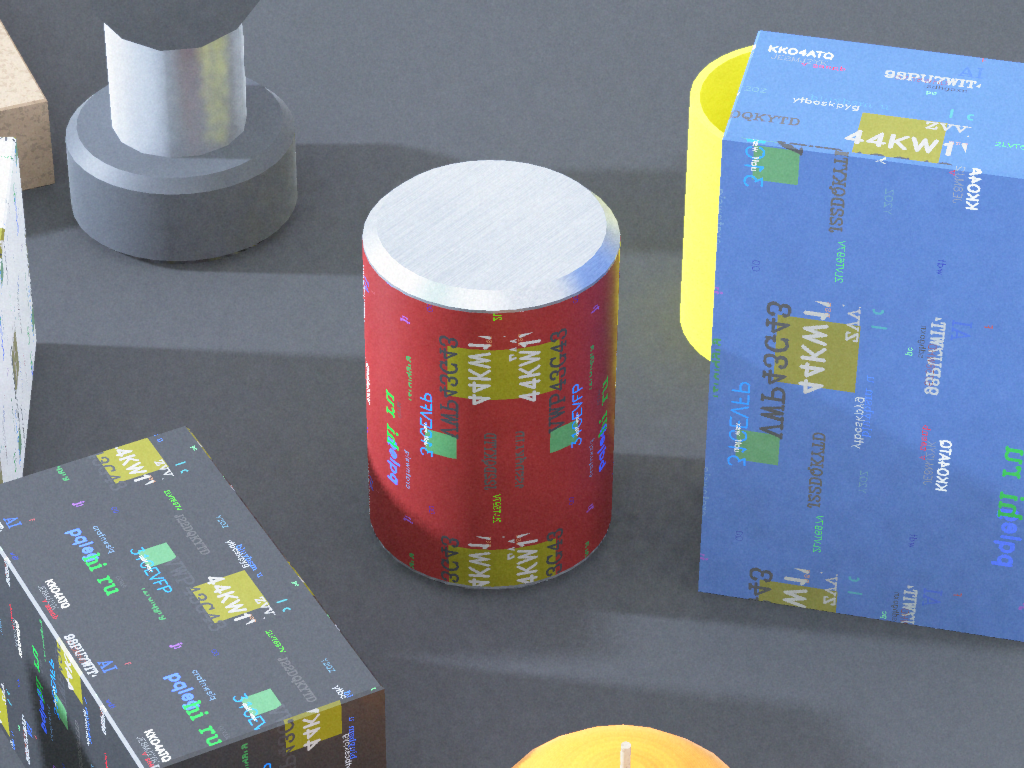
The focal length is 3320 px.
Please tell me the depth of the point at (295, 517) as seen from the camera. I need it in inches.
Around 40.1 inches.
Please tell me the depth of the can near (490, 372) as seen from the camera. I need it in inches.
Around 36.9 inches.
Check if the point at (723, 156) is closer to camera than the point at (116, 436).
Yes.
